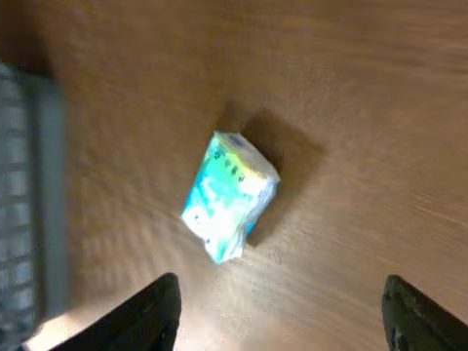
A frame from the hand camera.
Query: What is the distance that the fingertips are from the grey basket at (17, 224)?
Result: 15.5 in
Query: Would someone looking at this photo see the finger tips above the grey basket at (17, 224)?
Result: no
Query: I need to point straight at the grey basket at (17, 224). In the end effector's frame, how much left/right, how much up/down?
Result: left 11.8 in and down 5.0 in
